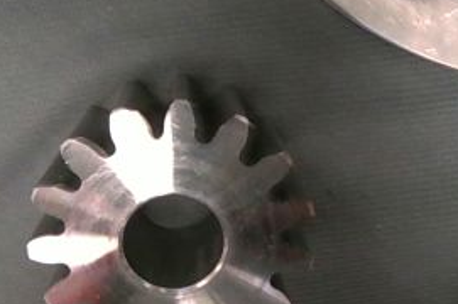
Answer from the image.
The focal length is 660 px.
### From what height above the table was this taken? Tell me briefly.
It's 4.3 in up.

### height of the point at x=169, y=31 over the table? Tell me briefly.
Its height is 0.0 in.

